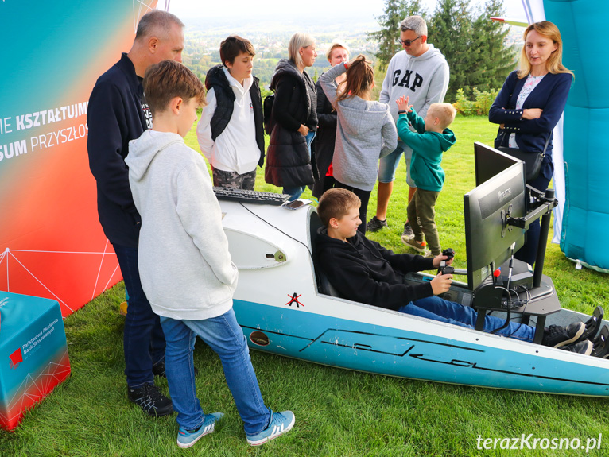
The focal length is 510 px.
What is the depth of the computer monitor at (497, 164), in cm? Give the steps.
Opposite edges: (474, 162), (521, 162)
Physical size ≈ 28.6 cm
Size in the image = 521 - 474 = 47 px
Depth = focal length · physical size / size in the image = 510 · 28.6 / 47 = 310.3 cm
